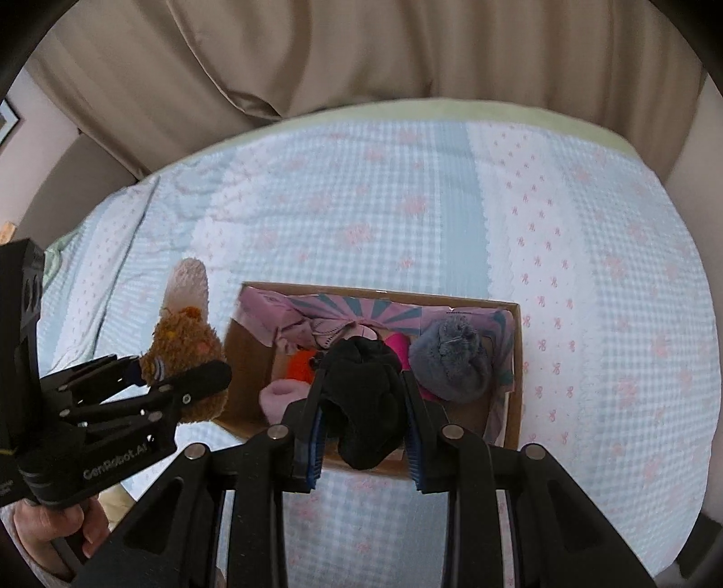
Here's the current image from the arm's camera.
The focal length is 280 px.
Input: Is the cardboard box seen at column 515, row 362 nearer to the camera than pixel column 591, row 327, or the other way round? Reply in plain English.
Output: Depth-wise, of pixel column 591, row 327 and the cardboard box seen at column 515, row 362, the nearer is the cardboard box seen at column 515, row 362.
Input: Give me the depth of pixel column 271, row 132. I need it in cm. Reply in plain English.
Output: Looking through the camera, pixel column 271, row 132 is about 62.8 centimetres away.
Input: is pixel column 205, row 491 behind pixel column 457, row 168 depth-wise
Output: No.
Input: How far into the scene is pixel column 218, row 113, counting from the camera? I need it in cm. Reply in plain English.
Output: The z-distance from the camera to pixel column 218, row 113 is 60.5 centimetres.
